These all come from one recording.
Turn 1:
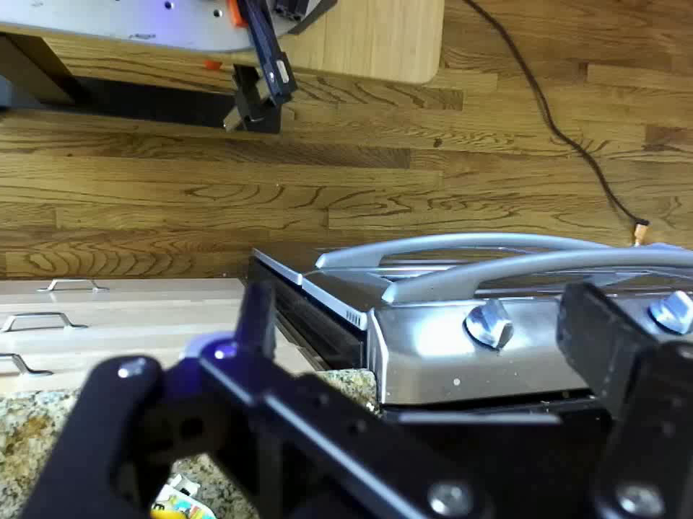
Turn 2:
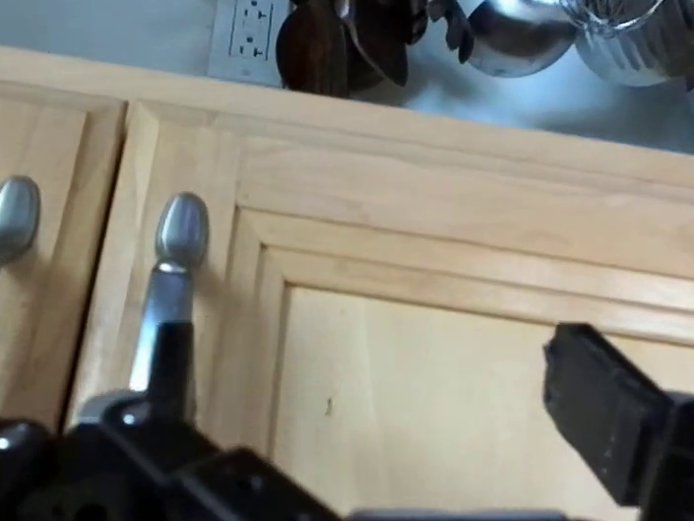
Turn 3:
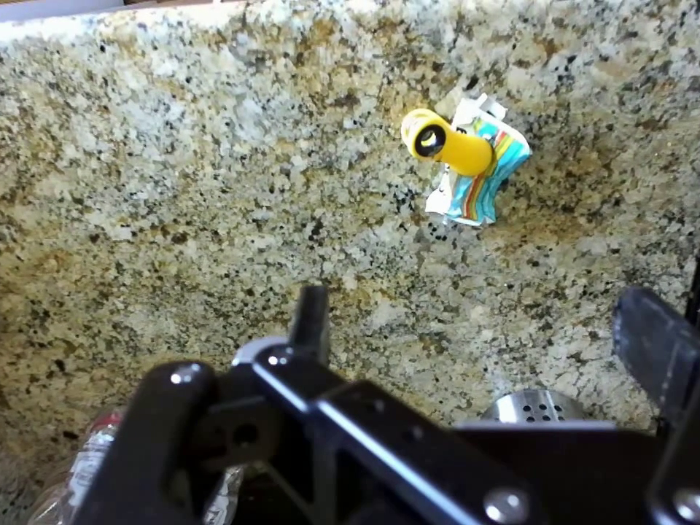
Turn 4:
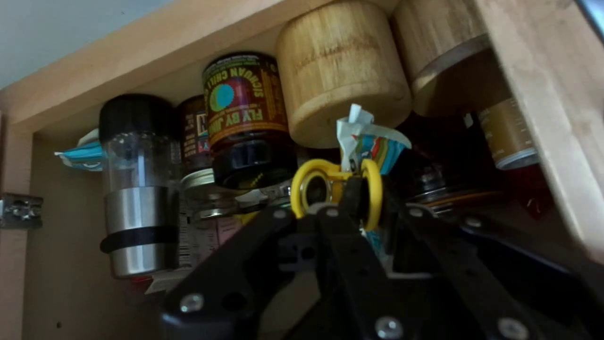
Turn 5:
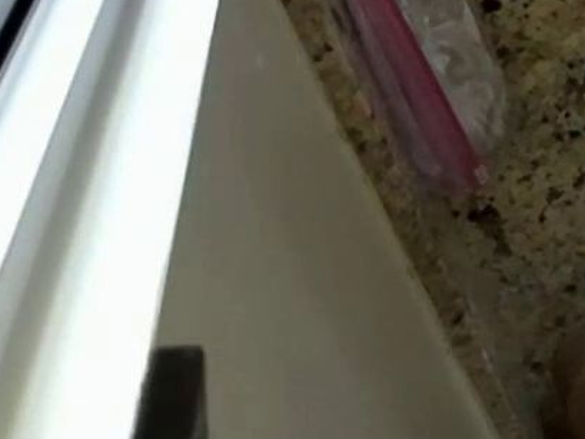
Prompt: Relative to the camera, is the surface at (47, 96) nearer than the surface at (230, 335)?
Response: No.

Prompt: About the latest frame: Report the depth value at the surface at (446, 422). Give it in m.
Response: About 0.65 m.

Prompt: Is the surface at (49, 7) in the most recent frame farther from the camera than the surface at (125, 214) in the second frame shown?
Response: Yes.

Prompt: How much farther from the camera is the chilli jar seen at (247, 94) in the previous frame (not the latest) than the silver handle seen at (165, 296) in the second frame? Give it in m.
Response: 0.06 m.

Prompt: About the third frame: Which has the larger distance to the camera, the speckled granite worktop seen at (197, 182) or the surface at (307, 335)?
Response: The speckled granite worktop seen at (197, 182).

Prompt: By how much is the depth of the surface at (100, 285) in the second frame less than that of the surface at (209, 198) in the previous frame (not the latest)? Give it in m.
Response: 0.10 m.

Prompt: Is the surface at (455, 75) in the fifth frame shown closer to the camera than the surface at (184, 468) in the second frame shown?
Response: No.

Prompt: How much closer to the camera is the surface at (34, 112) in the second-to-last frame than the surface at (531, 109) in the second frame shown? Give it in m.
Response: 0.38 m.

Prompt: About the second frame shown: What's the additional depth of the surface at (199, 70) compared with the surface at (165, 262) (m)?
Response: About 0.45 m.

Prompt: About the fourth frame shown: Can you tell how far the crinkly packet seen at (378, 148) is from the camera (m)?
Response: About 0.19 m.

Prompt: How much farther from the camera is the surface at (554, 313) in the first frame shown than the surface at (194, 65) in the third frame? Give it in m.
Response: 0.21 m.

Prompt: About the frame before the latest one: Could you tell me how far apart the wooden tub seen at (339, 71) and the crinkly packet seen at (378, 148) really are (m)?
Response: About 0.06 m.

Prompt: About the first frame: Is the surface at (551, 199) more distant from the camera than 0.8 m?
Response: Yes.

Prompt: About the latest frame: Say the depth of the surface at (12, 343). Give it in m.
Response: About 0.33 m.

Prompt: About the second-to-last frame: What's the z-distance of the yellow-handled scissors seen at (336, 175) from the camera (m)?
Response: About 0.17 m.

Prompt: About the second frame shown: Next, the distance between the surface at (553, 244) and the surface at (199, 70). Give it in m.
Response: About 0.47 m.

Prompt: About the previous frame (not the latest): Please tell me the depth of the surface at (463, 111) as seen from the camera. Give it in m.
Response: About 0.28 m.

